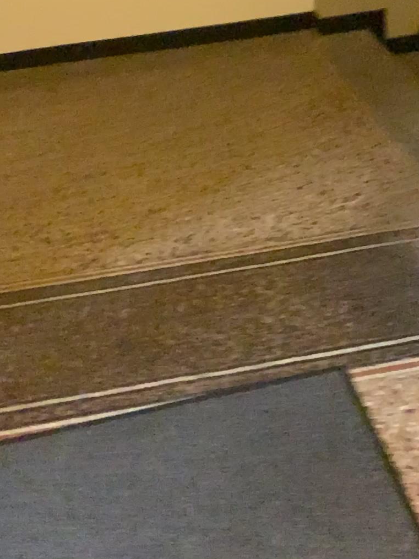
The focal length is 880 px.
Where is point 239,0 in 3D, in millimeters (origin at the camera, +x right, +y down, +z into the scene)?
(155, -1448, 4498)

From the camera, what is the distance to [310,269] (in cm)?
264

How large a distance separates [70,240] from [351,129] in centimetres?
123

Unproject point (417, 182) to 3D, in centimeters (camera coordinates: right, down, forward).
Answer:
(73, -34, 302)

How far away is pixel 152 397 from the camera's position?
7.34 ft

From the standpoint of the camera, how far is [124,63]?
14.5ft

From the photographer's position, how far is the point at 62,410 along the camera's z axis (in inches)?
88.4

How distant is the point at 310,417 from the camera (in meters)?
2.10

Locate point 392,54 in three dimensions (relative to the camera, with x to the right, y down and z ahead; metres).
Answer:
(0.88, -1.08, 4.14)

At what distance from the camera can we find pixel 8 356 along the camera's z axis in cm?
247

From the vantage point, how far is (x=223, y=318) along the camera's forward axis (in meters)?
2.49

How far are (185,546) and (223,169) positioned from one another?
175cm

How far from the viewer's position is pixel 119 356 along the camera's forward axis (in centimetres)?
240

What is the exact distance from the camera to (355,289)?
8.26 feet
